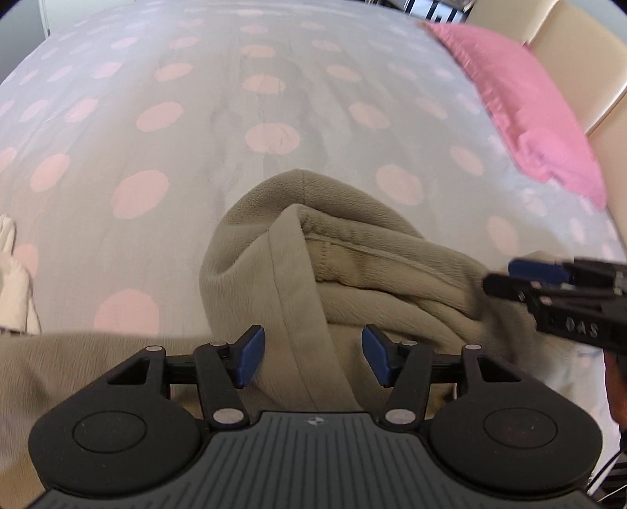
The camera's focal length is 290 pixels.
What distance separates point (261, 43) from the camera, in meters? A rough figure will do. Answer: 0.50 m
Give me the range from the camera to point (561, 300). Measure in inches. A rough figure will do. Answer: 5 in
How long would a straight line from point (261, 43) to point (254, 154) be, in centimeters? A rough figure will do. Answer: 38 cm
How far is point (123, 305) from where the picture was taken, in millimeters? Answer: 231 mm
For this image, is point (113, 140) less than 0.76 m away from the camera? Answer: yes
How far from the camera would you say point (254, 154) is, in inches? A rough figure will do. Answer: 14 in
